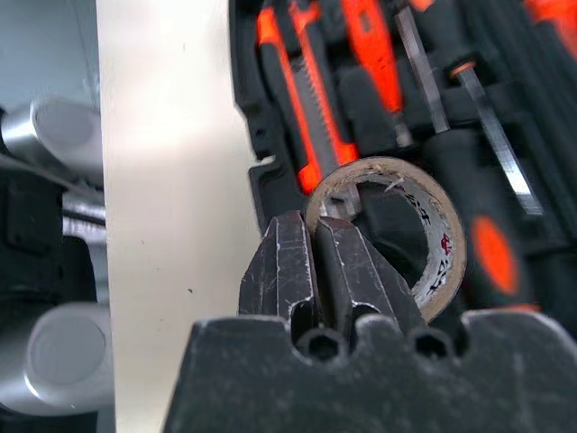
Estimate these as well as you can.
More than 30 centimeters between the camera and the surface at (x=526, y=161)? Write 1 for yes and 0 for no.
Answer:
0
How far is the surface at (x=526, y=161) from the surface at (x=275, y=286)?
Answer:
Roughly 15.6 centimeters.
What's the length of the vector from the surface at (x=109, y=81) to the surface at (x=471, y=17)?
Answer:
Roughly 22.0 centimeters.
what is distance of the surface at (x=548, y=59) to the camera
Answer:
Roughly 17.2 centimeters.
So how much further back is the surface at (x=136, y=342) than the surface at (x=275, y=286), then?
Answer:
Roughly 10.9 centimeters.
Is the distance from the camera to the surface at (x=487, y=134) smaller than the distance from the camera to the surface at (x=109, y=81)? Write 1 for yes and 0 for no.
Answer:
1
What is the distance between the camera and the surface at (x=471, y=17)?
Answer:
Roughly 19.0 centimeters.
